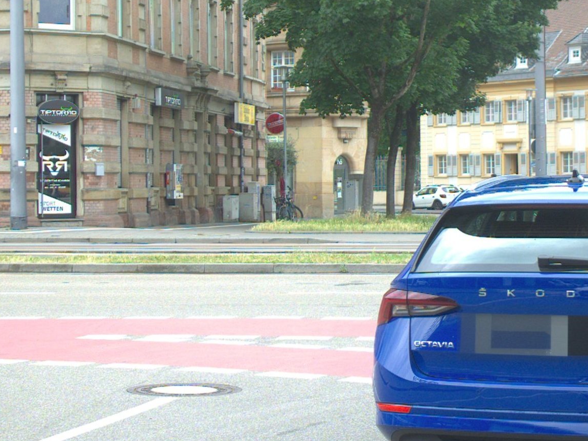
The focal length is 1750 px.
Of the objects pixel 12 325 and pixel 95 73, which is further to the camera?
pixel 95 73

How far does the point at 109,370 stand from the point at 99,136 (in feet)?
101

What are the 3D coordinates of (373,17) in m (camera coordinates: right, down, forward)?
(1.95, -4.95, 42.98)

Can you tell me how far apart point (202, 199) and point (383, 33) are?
41.1 ft

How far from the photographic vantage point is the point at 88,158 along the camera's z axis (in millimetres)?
43952

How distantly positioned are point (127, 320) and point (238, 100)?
42.3 m

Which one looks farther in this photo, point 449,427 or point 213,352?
point 213,352

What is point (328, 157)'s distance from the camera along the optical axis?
7631 cm

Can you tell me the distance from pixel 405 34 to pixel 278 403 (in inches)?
1349

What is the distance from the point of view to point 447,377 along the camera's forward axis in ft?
23.9

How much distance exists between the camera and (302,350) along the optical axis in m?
14.6

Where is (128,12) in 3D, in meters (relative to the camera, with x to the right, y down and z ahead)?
(-4.28, -5.36, 45.19)

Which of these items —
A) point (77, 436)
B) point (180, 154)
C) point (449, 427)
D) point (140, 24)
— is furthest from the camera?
point (180, 154)

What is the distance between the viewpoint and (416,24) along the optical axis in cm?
5018

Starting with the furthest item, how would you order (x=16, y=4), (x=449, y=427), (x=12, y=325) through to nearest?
(x=16, y=4), (x=12, y=325), (x=449, y=427)

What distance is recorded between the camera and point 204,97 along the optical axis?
54273 millimetres

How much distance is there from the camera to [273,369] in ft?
43.5

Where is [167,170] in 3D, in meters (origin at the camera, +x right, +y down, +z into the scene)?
(-3.67, -1.43, 50.67)

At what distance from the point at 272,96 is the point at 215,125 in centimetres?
879

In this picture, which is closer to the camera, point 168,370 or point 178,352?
point 168,370

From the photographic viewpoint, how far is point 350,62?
152 feet

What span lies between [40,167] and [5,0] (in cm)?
428

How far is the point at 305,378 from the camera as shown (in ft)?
41.5
